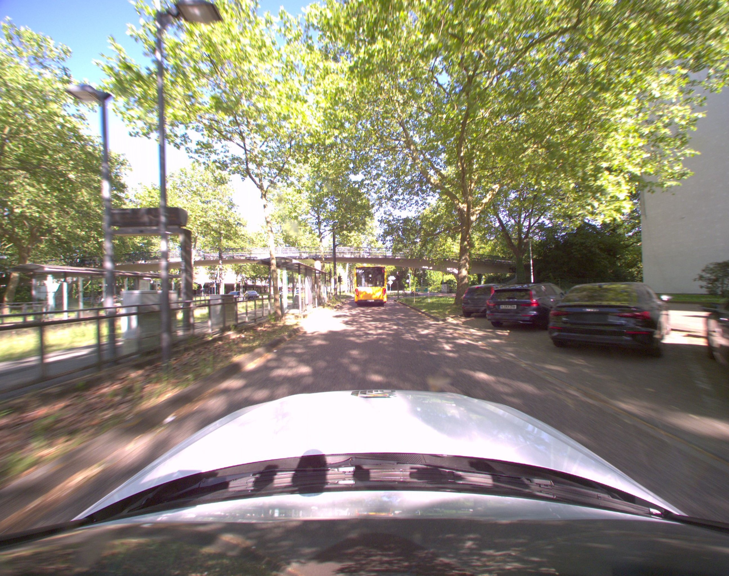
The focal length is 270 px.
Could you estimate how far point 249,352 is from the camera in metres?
5.91

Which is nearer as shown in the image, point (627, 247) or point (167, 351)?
point (167, 351)

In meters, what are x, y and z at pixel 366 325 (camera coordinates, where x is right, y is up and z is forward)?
(-0.12, -1.54, 10.77)

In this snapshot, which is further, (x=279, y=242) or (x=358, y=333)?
(x=279, y=242)

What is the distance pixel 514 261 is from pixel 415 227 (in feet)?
58.0

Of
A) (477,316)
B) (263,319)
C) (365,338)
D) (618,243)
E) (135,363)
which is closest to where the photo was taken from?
(135,363)

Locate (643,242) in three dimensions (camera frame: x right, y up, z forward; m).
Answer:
(17.73, 2.82, 17.64)

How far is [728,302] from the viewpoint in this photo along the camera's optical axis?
3.13 m

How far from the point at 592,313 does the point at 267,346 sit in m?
7.07

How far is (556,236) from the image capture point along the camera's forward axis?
33.6 m

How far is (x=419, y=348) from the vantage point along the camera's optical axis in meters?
6.69

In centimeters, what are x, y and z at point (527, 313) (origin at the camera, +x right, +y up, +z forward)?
(467, -79, 809)

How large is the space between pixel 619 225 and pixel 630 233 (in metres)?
3.18

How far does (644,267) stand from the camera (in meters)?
17.6

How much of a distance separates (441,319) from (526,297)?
13.6 ft

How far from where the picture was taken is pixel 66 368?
14.0 ft

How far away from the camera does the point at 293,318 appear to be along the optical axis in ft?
39.3

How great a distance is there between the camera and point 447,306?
1542cm

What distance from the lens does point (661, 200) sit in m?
16.6

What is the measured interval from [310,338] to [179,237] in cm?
424

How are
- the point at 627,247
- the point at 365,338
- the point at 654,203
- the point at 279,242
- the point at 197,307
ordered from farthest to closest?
the point at 279,242
the point at 627,247
the point at 654,203
the point at 365,338
the point at 197,307

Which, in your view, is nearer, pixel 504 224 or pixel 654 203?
pixel 654 203

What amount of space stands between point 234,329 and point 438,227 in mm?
16765
